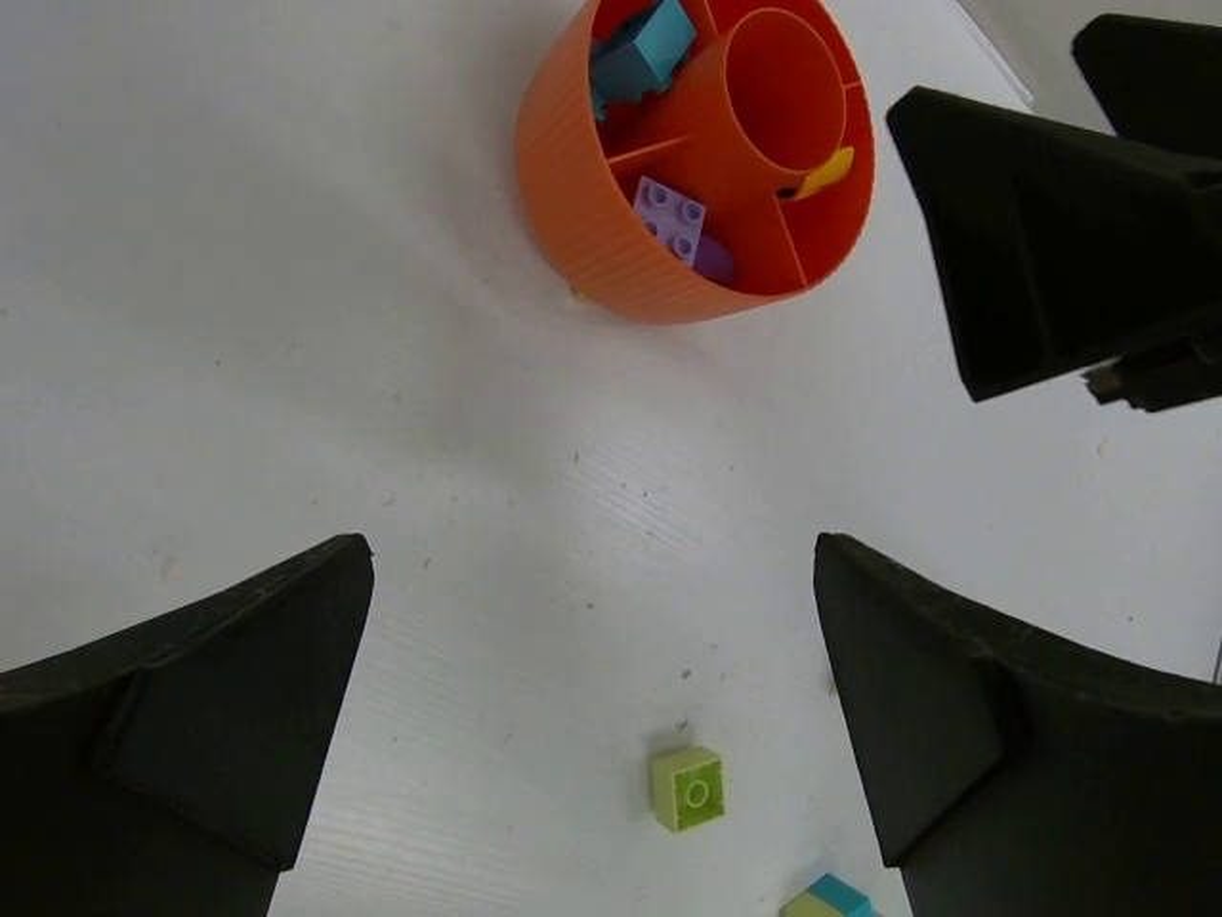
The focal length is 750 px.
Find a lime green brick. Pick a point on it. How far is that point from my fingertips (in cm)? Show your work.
Where the fingertips would meet: at (587, 551), depth: about 14.9 cm
Lime green brick: at (688, 788), depth: about 37.1 cm
Ahead = object depth - fingertip depth = 37.1 - 14.9 = 22.2 cm
Right of the fingertips: about 4.2 cm
Down from the fingertips: about 14.3 cm
Distance = sqrt(ahead^2 + right^2 + down^2) = sqrt(22.2^2 + 4.2^2 + 14.3^2) = 26.7 cm
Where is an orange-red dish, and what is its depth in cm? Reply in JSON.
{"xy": [573, 211], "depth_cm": 30.0}
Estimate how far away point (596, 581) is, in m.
0.371
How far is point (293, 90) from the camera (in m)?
0.305
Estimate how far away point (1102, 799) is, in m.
0.062
